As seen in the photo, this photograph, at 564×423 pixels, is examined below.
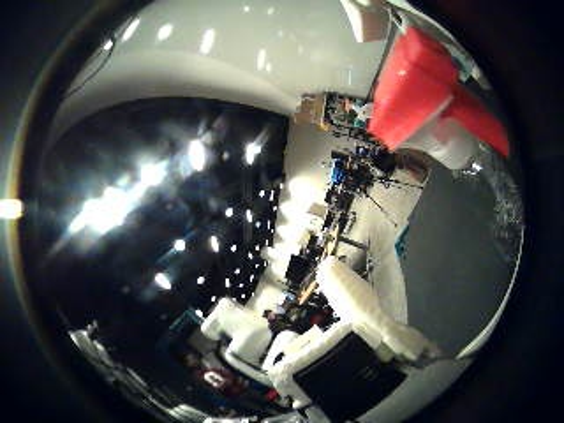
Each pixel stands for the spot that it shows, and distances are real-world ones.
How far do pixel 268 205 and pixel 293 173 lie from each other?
1983 millimetres

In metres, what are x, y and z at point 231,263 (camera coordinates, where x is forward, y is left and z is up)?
(5.502, 2.198, -2.401)

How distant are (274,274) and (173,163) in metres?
7.713

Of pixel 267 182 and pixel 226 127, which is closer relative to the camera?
pixel 226 127

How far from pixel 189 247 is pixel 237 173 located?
278.6cm

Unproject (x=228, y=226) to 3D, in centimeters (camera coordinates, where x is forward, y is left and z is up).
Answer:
(466.4, 192.9, -61.4)

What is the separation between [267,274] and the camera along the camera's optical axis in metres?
8.113

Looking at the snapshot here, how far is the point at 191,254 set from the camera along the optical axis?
3554mm

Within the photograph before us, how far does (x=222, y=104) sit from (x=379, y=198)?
4490 millimetres

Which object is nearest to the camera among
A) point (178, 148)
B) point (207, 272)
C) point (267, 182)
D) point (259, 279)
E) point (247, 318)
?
point (247, 318)

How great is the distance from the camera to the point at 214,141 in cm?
307.8

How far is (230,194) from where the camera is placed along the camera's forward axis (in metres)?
4.272

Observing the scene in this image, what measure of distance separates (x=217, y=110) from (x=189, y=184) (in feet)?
6.741

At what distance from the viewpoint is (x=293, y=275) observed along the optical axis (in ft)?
7.909

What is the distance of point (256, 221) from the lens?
6096 millimetres

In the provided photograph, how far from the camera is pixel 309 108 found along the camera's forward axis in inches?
64.92

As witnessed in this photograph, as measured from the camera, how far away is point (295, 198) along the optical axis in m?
6.664

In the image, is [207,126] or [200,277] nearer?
[207,126]

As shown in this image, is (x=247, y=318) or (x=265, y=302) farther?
(x=265, y=302)

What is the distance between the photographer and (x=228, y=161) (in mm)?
3726

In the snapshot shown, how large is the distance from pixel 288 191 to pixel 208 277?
5.341 metres

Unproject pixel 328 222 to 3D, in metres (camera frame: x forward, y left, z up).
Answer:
(4.694, -1.734, -0.484)

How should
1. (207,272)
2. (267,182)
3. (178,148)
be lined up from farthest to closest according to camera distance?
(267,182) → (207,272) → (178,148)
